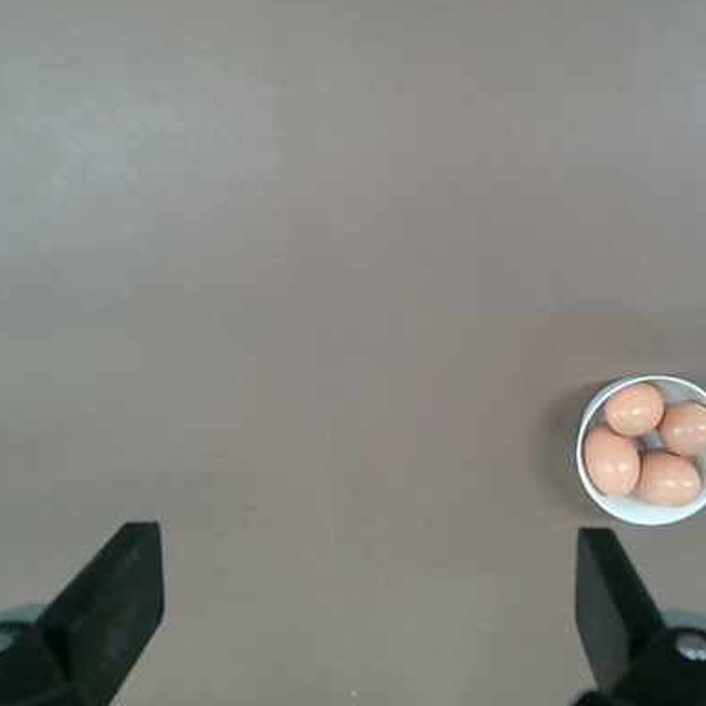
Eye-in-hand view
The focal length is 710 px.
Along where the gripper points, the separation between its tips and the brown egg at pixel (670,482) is 35.4 centimetres.
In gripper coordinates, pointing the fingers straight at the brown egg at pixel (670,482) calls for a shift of 20.2 centimetres right and 13.1 centimetres down.
